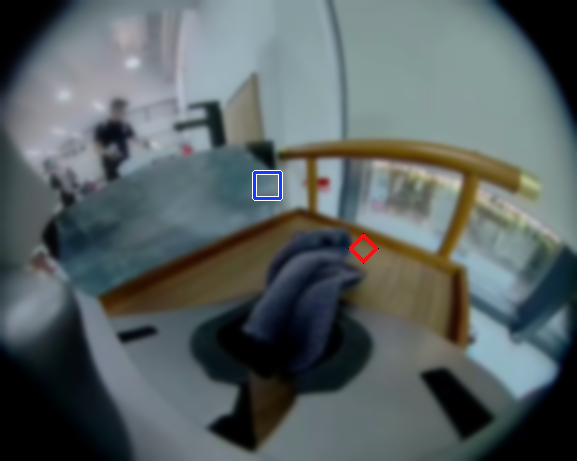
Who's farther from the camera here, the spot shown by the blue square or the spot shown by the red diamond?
Farther: the spot shown by the blue square
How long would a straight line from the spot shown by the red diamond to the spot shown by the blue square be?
I get 22.5 cm.
